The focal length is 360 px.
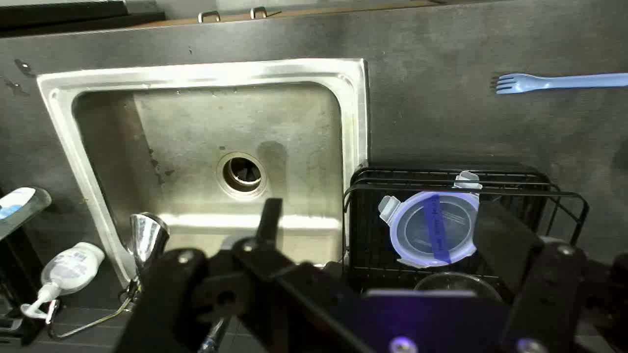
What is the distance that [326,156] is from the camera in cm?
67.0

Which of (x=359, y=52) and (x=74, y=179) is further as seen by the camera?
(x=74, y=179)

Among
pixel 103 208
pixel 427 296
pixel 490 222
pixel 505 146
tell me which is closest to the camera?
pixel 427 296

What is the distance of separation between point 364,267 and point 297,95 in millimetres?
324

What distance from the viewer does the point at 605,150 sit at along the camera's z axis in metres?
0.534

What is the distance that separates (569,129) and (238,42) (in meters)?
0.499

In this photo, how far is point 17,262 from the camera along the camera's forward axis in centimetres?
76.7

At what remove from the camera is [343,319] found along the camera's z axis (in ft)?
0.255

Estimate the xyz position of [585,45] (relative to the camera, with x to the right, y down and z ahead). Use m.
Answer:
(0.355, -0.172, 0.473)

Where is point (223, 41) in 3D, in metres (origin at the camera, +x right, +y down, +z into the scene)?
(-0.134, -0.199, 0.530)

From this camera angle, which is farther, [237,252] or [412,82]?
[412,82]

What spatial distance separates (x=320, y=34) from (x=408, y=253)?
0.362 m

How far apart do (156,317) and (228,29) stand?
0.509m

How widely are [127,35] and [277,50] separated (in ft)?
0.760

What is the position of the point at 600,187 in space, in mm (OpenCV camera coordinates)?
(445, 16, 560)

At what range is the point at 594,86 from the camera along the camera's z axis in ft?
1.619

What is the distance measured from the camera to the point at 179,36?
0.534 metres

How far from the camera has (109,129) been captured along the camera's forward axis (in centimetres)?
68.2

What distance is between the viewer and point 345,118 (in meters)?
0.553

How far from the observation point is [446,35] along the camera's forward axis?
0.490 metres

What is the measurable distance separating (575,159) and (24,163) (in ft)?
3.150

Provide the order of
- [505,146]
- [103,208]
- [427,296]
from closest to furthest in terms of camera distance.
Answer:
1. [427,296]
2. [505,146]
3. [103,208]

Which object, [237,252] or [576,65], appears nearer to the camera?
[237,252]
